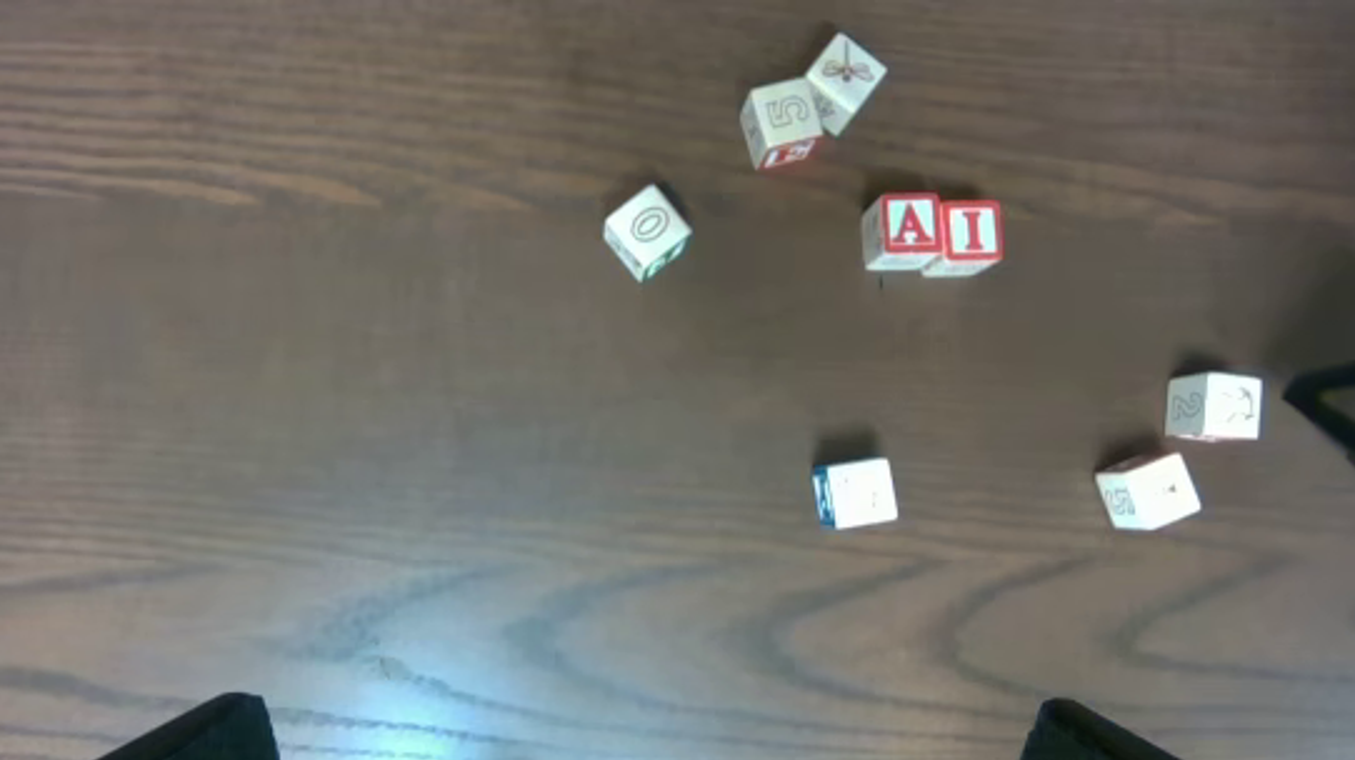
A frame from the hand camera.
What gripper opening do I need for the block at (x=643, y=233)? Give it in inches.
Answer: It's about 1.4in across.
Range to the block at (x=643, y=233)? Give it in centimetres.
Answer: Depth: 38.6cm.
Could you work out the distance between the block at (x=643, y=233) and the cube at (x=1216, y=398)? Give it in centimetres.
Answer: I get 29.8cm.
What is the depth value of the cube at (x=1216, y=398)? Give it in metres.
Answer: I'd say 0.403m.
